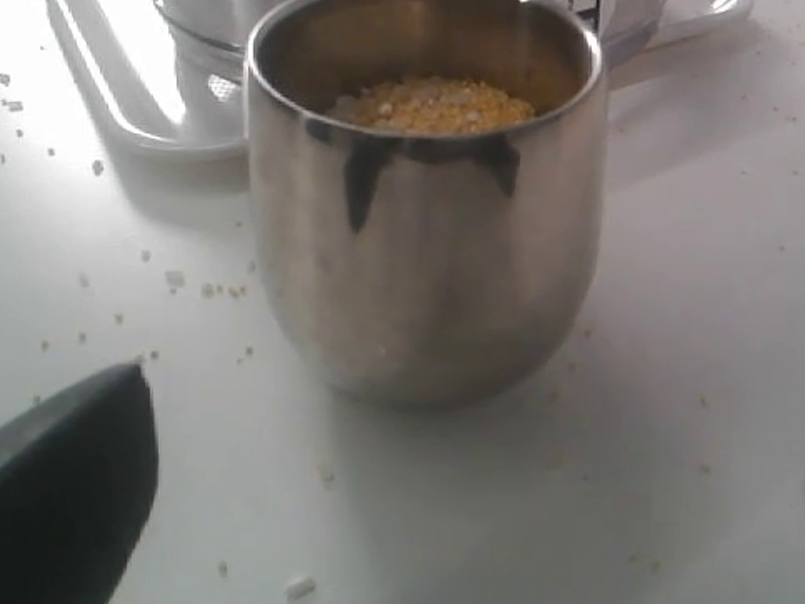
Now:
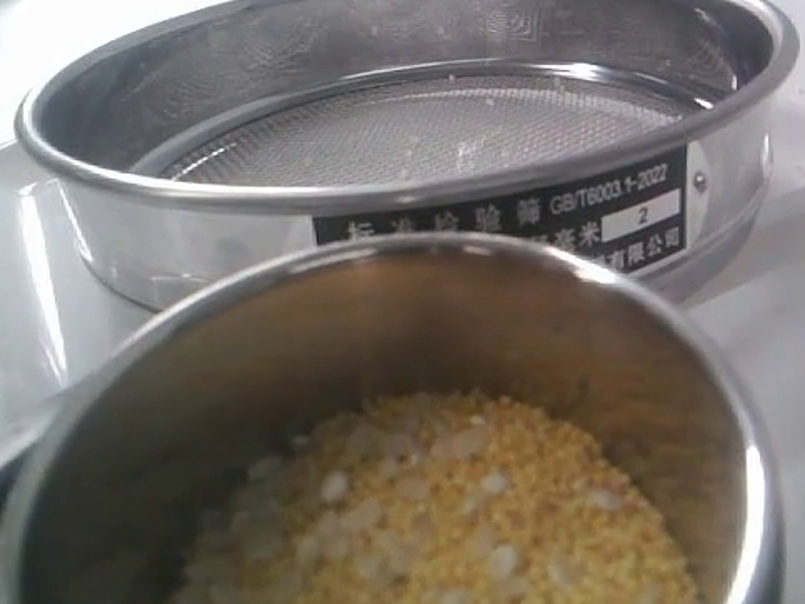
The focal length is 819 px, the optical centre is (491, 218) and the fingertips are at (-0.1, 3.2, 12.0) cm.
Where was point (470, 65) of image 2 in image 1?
out of view
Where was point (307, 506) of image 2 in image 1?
[370, 116]
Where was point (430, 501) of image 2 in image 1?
[438, 120]
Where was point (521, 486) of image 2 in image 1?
[487, 119]
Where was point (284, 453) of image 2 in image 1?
[355, 95]
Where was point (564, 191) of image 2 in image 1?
out of view
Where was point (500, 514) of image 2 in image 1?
[475, 128]
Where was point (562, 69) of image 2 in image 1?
out of view
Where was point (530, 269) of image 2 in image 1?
out of view
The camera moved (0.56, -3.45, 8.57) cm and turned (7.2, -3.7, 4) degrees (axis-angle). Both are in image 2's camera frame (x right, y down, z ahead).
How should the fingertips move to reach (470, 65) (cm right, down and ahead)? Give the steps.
Same point in image 1: out of view, so can't triangulate
Depth ≈ 34.6 cm
Right of the camera = (x - centre x) * depth / focal length = (470 - 491) * 34.6 / 819 = -0.9 cm
Down from the camera = (y - centre y) * depth / focal length = (65 - 218) * 34.6 / 819 = -6.5 cm
Offset = (right, down, depth) - fingertips = (-0.9, -6.5, 34.6) - (-0.1, 3.2, 12.0) = (-0.8, -9.7, 22.6) cm
Would the fingertips close on that exact spot? no
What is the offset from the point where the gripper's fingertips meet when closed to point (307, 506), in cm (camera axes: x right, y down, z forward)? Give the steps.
Same point in image 1: (370, 116)
Lens distortion: small
Corrected for the turn = (370, 116) rotated by (-7.2, 3.7, -4) degrees = (421, 226)
Shift in y = 226 - 506 = -280 px
Pixels from centre = 226 - 218 = 8 px
Depth = (focal length * move down - pixels from centre * move ahead) / shift = (819 * (-3.45) - 8 * 8.57) / (-280) = (-2825.55 - 68.56) / (-280) = -2894.11 / (-280) = 10.3 cm
Right of the camera = (x - centre x) * depth / focal length = (307 - 491) * 10.3 / 819 = -2.3 cm
Down from the camera = (y - centre y) * depth / focal length = (506 - 218) * 10.3 / 819 = 3.6 cm
Offset = (right, down, depth) - fingertips = (-2.3, 3.6, 10.3) - (-0.1, 3.2, 12.0) = (-2.2, 0.4, -1.7) cm
Would the fingertips close on that exact spot? maybe
